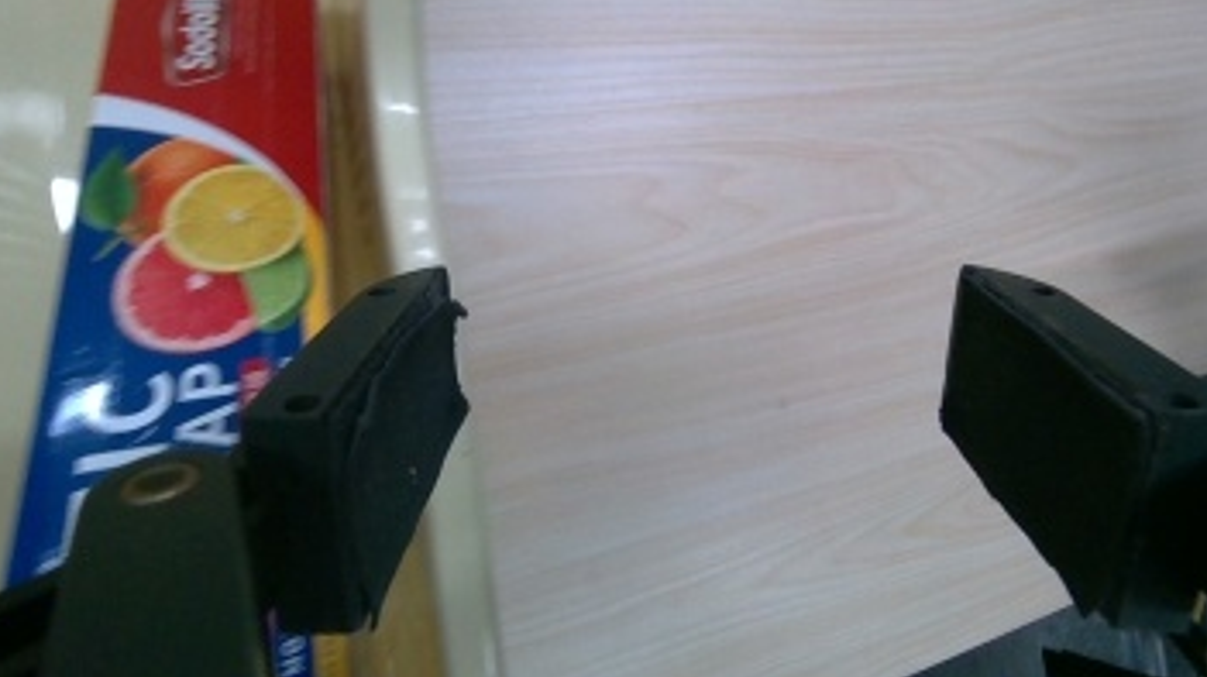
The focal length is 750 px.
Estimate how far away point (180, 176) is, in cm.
16.6
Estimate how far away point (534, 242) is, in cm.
30.2
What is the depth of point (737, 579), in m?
0.34
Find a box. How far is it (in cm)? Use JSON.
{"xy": [197, 276], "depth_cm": 15.8}
